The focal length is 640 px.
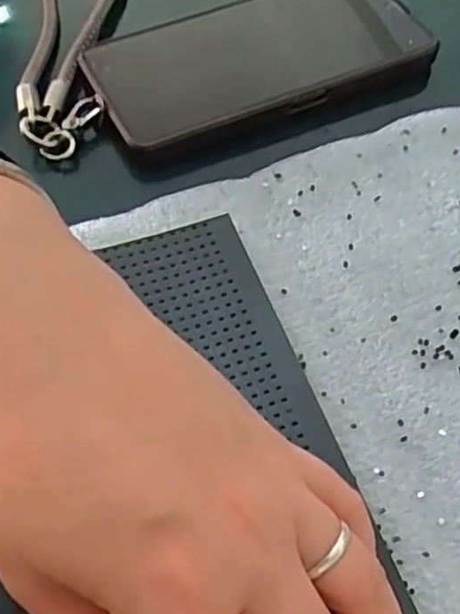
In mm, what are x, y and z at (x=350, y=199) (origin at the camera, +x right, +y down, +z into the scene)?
(53, -46, 291)

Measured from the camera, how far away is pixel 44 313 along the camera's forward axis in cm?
15.2

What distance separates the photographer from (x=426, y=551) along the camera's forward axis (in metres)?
0.204

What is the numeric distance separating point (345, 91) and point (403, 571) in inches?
9.16

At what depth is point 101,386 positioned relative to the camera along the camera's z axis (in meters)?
0.145

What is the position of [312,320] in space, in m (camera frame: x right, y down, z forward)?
(0.033, 0.006, 0.258)

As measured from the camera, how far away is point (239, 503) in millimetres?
146

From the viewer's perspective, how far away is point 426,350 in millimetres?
246

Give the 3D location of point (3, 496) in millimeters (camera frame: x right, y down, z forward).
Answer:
(-52, 44, 142)

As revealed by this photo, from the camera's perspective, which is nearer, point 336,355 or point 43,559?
point 43,559

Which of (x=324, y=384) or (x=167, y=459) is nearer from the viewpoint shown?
(x=167, y=459)

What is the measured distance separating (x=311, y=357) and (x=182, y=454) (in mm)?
113

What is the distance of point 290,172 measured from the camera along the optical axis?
0.300 meters

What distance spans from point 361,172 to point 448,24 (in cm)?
13.1

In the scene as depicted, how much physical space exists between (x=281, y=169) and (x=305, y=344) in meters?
0.092

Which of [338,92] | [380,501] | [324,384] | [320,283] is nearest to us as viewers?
[380,501]

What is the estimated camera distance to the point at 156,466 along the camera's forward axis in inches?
5.48

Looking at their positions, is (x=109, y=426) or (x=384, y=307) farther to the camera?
(x=384, y=307)

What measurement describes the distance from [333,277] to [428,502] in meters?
0.099

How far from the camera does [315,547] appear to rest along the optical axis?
6.19 inches

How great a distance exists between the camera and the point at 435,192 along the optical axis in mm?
294

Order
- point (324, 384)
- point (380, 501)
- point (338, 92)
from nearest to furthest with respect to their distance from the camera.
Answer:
point (380, 501) < point (324, 384) < point (338, 92)

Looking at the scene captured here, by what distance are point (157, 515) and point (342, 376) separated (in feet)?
0.408
